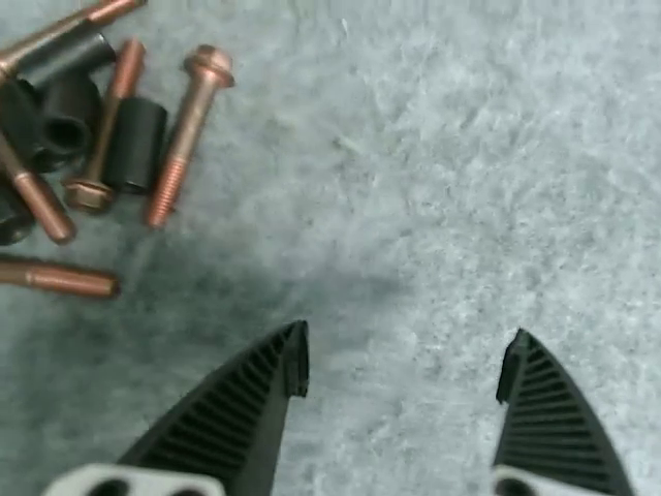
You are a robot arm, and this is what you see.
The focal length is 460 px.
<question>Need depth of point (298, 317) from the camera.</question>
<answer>17.5 cm</answer>
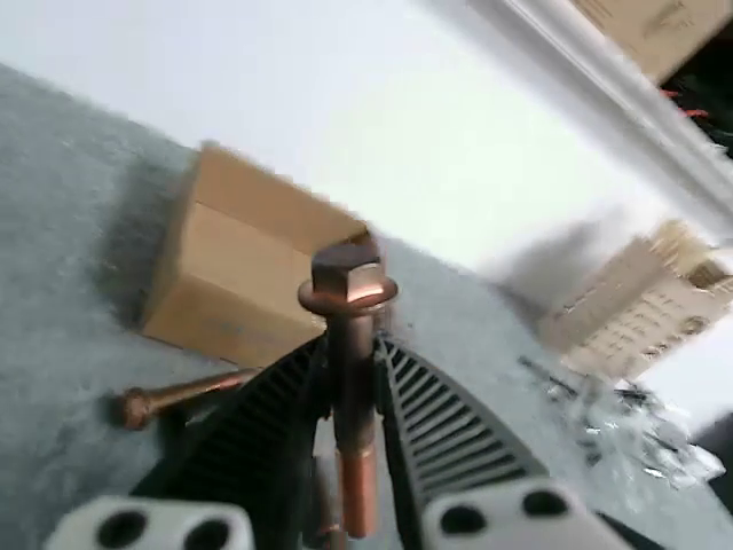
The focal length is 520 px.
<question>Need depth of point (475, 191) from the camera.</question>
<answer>55.1 cm</answer>
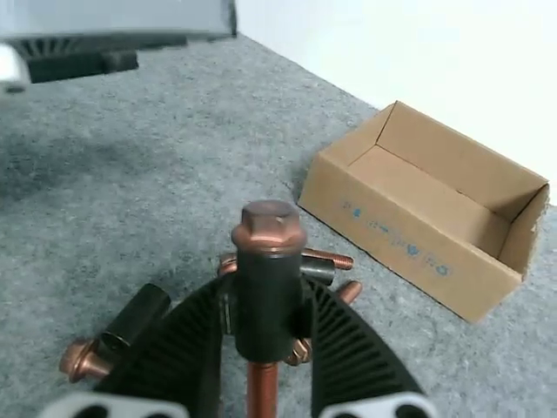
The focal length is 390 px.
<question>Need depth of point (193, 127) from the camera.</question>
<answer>35.0 cm</answer>
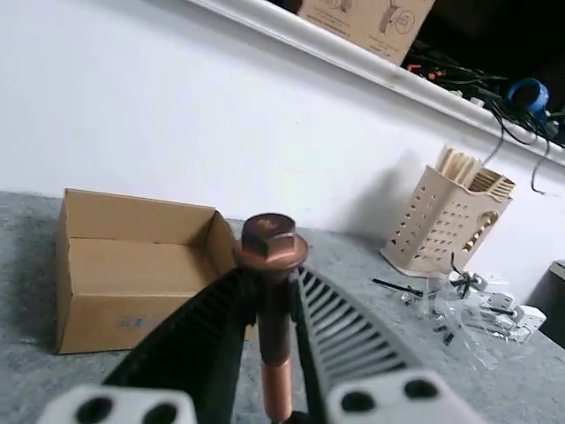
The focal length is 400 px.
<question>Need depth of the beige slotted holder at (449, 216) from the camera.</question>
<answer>57.8 cm</answer>
